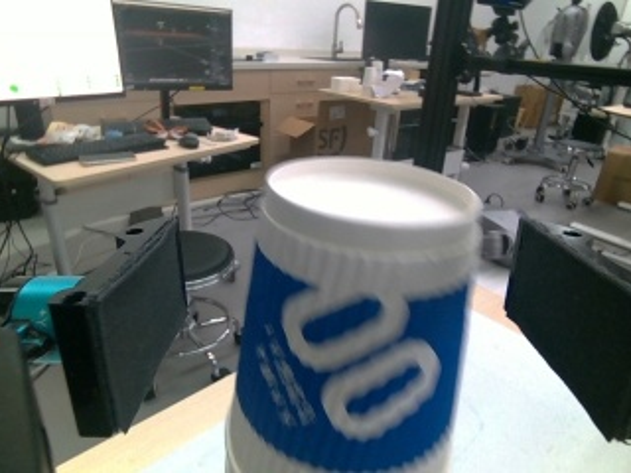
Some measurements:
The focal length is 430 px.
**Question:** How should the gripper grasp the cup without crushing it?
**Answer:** Squeeze its sides gently and evenly.

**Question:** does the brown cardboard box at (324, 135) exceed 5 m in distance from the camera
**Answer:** Nope.

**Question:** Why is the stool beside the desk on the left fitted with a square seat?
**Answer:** The stool's seat is round, not square.

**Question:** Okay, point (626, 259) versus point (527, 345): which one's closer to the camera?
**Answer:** Point (527, 345).

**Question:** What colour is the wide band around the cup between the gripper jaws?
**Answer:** The band around the cup is blue.

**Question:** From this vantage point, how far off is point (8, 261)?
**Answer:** 1.90 m.

